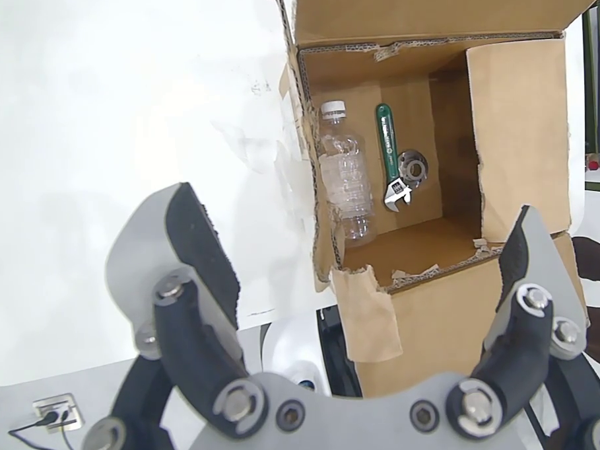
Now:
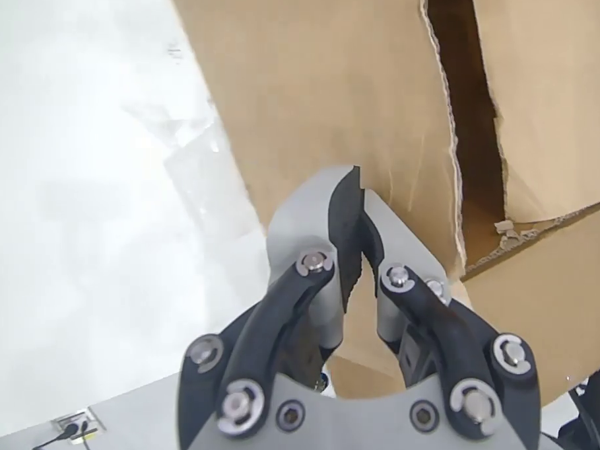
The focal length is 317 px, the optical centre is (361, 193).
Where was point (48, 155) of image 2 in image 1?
[150, 150]
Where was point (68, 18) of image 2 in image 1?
[185, 55]
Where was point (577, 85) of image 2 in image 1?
[538, 148]
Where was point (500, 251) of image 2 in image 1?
[474, 259]
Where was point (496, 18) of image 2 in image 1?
[484, 99]
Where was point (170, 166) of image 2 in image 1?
[236, 171]
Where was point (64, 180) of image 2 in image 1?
[157, 170]
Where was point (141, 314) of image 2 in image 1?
hidden
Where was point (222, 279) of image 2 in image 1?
[257, 265]
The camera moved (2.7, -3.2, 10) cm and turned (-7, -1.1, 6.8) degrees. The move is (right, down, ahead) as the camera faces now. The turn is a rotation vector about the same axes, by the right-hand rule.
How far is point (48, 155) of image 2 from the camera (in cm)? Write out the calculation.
Match in image 1: (150, 150)
Lens distortion: too large to triangulate
Estimated depth ≈ 26.3 cm
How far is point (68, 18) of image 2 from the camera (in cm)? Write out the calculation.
Match in image 1: (185, 55)
Lens distortion: too large to triangulate
Estimated depth ≈ 25.0 cm
